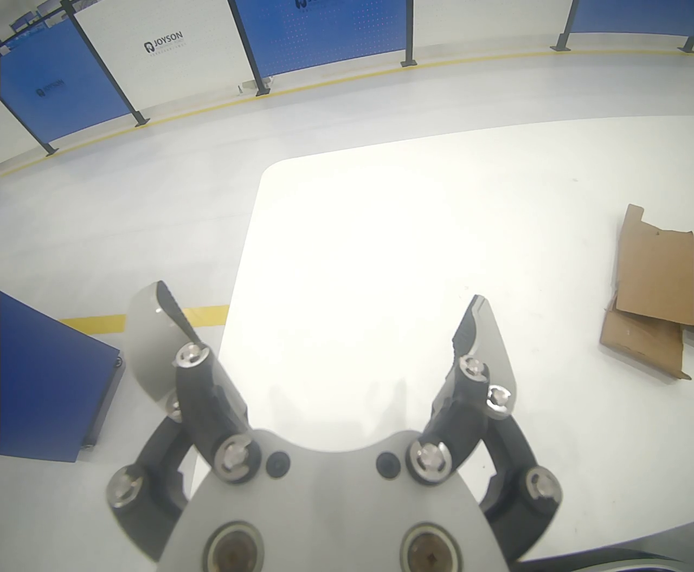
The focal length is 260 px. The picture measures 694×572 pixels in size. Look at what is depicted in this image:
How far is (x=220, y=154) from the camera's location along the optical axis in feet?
6.680

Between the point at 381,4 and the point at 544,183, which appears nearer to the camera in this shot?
the point at 544,183

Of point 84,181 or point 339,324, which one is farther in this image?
point 84,181

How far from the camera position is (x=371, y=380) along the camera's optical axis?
266 mm

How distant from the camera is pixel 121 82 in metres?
2.480

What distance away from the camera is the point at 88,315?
51.67 inches

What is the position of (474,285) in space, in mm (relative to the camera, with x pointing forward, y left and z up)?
(307, -164, 1)

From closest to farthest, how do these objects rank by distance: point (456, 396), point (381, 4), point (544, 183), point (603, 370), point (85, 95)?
point (456, 396)
point (603, 370)
point (544, 183)
point (381, 4)
point (85, 95)

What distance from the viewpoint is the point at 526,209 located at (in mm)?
361

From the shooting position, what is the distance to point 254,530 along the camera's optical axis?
48mm

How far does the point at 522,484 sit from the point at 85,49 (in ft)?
13.193

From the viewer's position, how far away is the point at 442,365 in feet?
0.863

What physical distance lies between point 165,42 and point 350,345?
3.426 metres

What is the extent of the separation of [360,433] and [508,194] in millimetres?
393

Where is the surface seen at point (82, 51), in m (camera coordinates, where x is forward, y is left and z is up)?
(2.187, 2.481, 2.289)

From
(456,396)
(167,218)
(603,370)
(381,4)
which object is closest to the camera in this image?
(456,396)

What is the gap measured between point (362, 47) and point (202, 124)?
1.702m

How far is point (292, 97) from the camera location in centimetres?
245.6

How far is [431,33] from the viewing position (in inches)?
87.95

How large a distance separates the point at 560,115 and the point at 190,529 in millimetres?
2469

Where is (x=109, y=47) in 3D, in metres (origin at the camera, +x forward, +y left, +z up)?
(2.188, 2.173, 2.275)

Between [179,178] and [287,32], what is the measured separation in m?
1.677

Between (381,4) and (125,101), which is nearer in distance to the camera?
(381,4)
